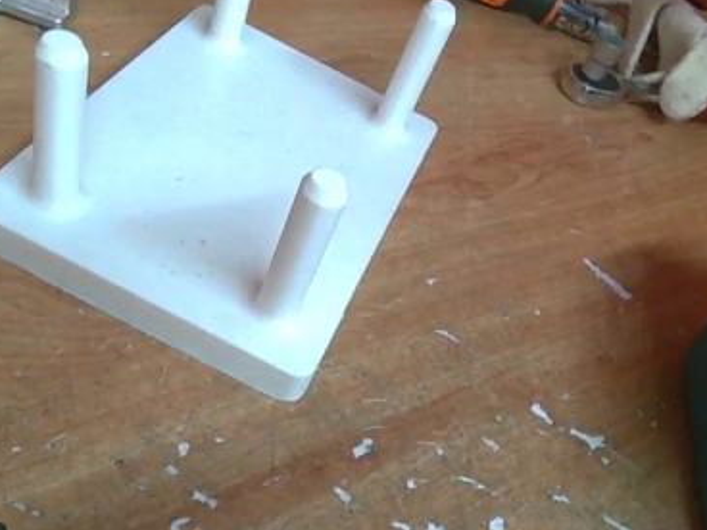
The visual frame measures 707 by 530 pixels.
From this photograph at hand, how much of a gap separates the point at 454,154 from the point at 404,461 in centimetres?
16.7

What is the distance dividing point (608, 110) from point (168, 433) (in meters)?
0.325

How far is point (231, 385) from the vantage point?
23.7 cm

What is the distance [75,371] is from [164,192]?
0.070 metres

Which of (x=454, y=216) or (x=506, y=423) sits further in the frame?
(x=454, y=216)

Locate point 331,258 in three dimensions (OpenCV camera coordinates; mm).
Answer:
(-8, -2, 265)

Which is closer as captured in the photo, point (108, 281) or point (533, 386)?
point (108, 281)

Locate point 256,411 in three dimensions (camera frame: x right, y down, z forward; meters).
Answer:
(-0.030, 0.046, 0.234)

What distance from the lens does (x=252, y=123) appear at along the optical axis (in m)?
0.298

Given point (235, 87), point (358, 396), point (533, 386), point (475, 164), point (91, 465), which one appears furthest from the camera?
point (475, 164)

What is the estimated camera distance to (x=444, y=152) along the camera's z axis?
35.5cm

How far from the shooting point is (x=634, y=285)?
338 mm

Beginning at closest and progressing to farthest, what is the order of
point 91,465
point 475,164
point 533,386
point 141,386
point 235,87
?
point 91,465 < point 141,386 < point 533,386 < point 235,87 < point 475,164

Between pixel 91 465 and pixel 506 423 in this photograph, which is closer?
pixel 91 465

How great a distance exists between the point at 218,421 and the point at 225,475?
0.058 feet

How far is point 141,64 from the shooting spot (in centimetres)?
30.0

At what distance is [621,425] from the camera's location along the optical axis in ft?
0.919

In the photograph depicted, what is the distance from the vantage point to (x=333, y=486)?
0.226m

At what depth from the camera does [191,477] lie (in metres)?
0.214

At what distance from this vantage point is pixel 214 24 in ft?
1.048

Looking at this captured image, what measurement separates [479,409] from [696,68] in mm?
263

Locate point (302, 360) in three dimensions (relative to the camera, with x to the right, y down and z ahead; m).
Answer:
(-0.016, 0.030, 0.233)

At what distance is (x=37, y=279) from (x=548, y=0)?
349 mm
